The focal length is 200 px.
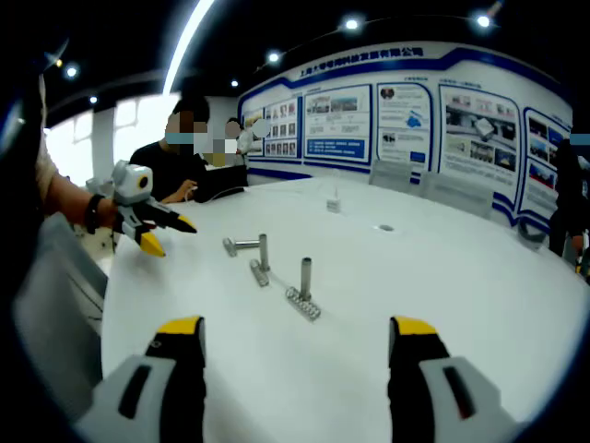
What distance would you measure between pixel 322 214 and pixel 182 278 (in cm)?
39.0

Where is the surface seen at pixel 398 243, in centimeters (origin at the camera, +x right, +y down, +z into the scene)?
(21.6, 3.2, 37.4)

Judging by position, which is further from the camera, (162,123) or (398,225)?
(162,123)

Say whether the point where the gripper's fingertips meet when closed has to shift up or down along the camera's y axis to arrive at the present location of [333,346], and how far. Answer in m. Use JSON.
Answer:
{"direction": "down", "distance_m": 0.056}

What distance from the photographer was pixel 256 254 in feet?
1.091

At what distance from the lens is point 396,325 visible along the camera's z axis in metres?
0.098

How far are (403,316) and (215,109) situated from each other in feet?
17.303

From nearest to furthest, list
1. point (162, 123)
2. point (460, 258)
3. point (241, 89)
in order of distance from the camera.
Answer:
point (460, 258) < point (162, 123) < point (241, 89)

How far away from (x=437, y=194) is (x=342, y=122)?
1.900 meters

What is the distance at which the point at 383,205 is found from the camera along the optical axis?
651 mm

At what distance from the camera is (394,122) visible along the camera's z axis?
5.696 feet

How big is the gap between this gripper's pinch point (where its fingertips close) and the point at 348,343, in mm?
83

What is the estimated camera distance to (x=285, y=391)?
11.8cm

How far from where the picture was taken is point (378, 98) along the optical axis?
69.07 inches

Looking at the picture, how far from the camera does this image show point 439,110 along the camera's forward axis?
1.293 meters

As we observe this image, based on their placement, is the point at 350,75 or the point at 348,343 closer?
the point at 348,343

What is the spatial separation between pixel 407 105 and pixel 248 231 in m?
2.166

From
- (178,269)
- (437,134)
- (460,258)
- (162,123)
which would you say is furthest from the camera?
(162,123)

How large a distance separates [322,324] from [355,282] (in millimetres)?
92

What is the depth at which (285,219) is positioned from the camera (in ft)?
1.625

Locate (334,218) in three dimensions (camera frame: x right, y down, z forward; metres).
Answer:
(0.097, -0.027, 0.512)

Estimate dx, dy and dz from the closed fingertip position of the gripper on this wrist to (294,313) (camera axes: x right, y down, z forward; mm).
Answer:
(-8, 36, 84)

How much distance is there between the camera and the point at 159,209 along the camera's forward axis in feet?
0.963

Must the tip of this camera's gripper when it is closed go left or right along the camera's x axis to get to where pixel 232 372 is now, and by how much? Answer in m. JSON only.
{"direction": "left", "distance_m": 0.062}

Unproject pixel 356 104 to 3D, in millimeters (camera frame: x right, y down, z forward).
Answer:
(734, -1548, 1998)

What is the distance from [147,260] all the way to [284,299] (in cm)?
27.6

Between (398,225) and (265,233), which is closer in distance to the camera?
(265,233)
